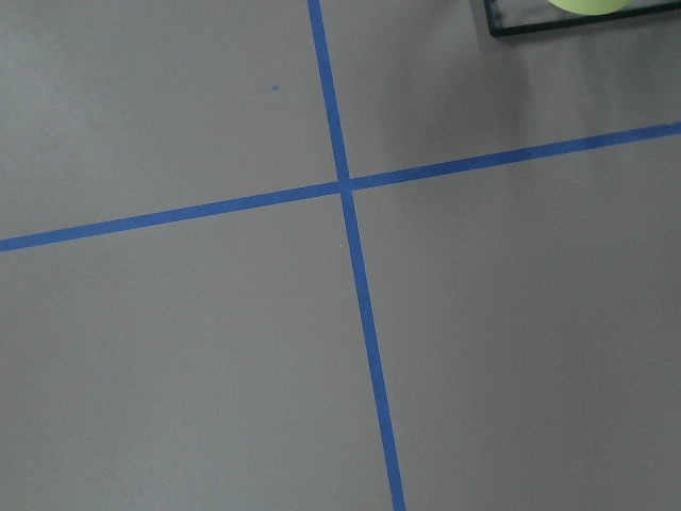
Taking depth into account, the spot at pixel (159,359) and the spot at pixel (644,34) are 48.6 centimeters apart.
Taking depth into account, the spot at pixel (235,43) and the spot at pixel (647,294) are 40.0 centimeters apart.
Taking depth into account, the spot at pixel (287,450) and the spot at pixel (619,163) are 36.2 centimeters apart.
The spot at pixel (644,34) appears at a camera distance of 40.5 centimeters.
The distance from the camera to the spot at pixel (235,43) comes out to 41.9 centimeters.
